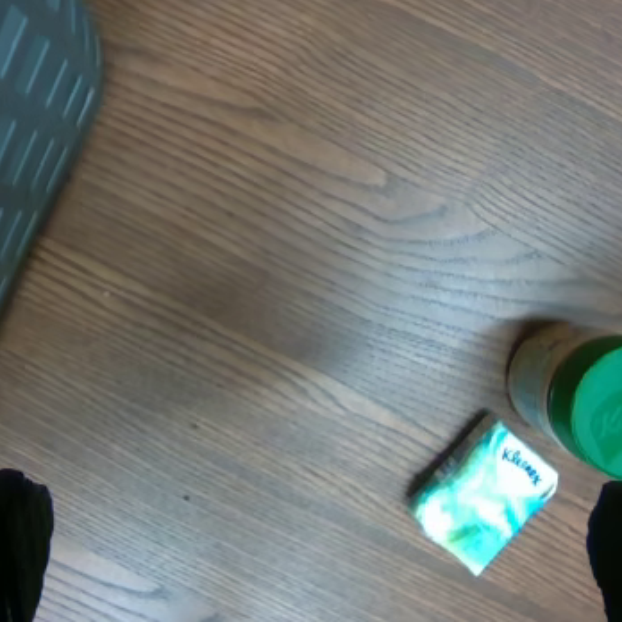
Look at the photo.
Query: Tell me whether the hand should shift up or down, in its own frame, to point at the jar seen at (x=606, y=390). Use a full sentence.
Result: In the gripper's own frame, the vertical direction toward the jar seen at (x=606, y=390) is down.
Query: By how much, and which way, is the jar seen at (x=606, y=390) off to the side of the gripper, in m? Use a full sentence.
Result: With respect to the gripper tips, the lateral displacement of the jar seen at (x=606, y=390) is 0.134 metres right.
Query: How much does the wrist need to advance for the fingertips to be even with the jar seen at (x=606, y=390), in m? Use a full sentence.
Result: The jar seen at (x=606, y=390) lies ahead of the gripper tips, along the gripper axis, by 0.148 metres.
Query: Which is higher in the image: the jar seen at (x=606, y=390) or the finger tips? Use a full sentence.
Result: In the image, the jar seen at (x=606, y=390) appears higher than the finger tips.
